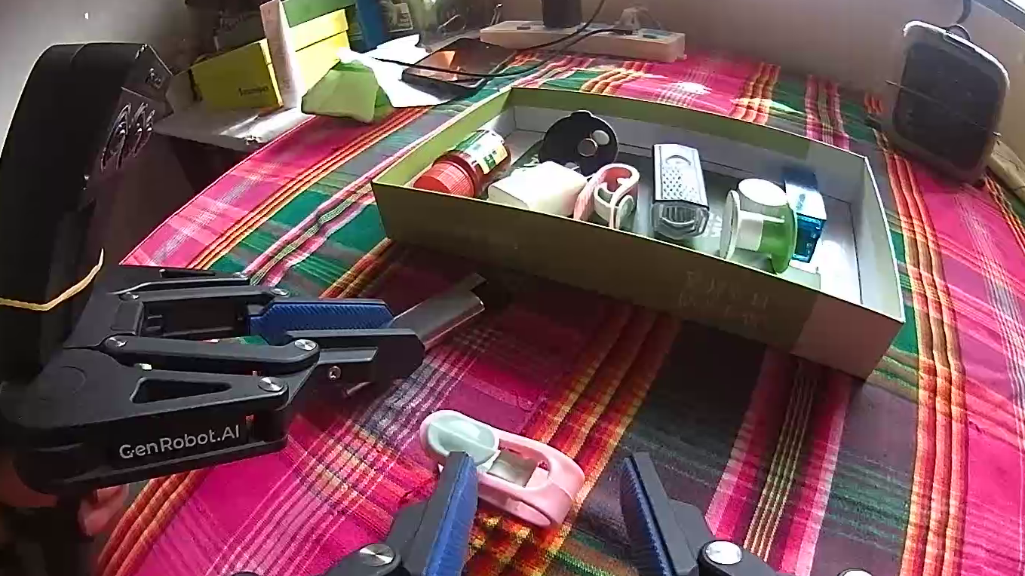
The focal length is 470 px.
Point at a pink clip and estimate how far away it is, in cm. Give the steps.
Position in the image: (528, 477)
Edges: (421, 426), (572, 501)
Apparent span = sqrt((572 - 421)^2 + (501 - 426)^2) = 169 px
True span ≈ 4.8 cm
Distance = focal length * true span / apparent span = 470 * 4.8 / 169 = 13.3 cm
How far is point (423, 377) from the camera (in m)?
0.172
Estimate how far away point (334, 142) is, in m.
0.339
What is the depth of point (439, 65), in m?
0.381
